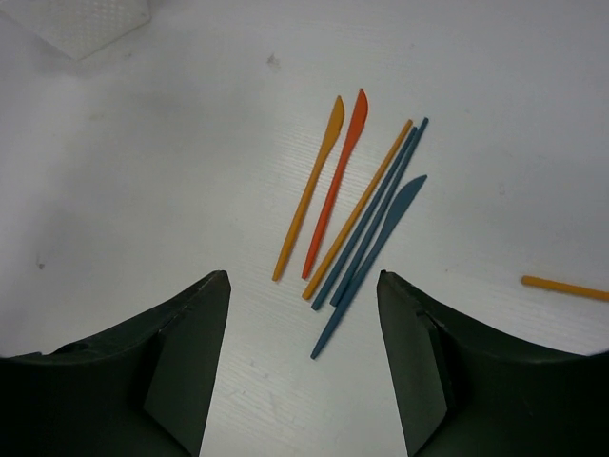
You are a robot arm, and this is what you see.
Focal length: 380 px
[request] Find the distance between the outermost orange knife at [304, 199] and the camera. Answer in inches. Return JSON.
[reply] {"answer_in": 13.9}
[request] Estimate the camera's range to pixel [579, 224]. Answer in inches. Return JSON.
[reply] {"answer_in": 11.3}
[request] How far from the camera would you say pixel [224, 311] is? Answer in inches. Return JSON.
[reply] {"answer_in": 5.6}
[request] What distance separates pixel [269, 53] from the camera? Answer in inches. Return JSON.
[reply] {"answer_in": 15.6}
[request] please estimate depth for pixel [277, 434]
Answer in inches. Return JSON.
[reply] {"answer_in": 12.8}
